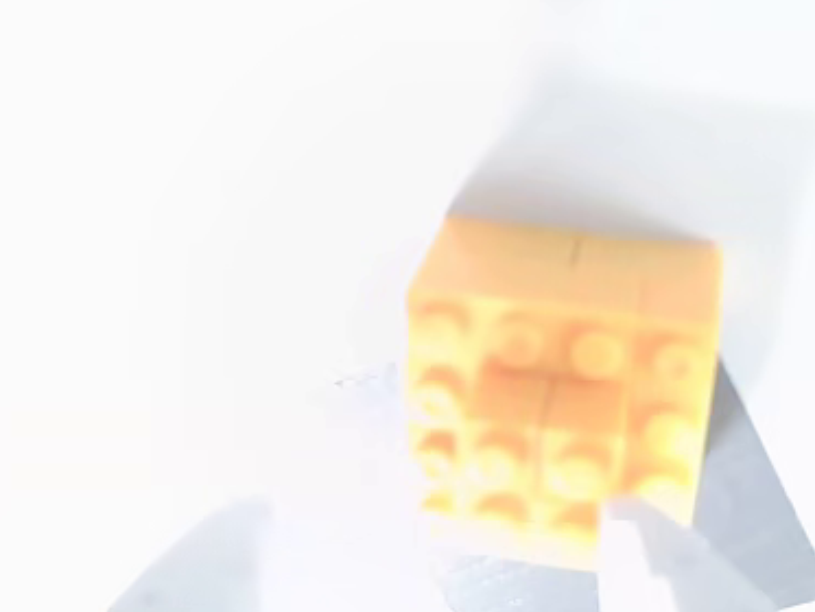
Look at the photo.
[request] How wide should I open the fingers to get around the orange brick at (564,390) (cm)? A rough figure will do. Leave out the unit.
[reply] 3
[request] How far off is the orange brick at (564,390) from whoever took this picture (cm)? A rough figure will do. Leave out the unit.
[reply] 12
